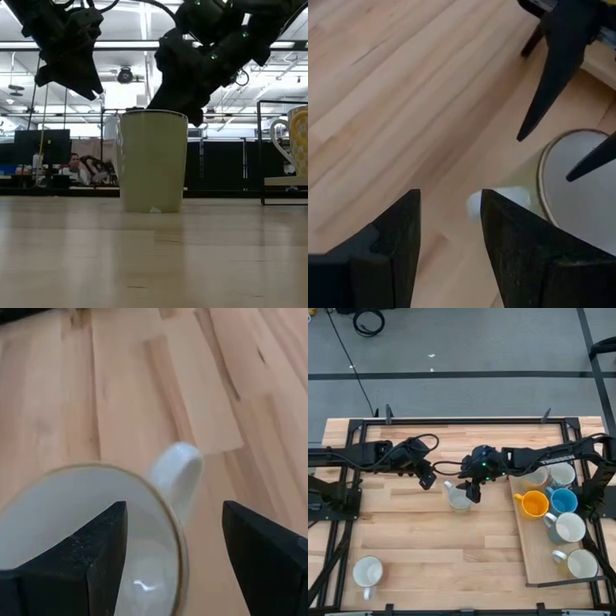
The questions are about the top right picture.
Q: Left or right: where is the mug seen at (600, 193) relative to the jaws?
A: Easy: right.
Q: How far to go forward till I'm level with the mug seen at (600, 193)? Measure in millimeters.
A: 76 millimeters or so.
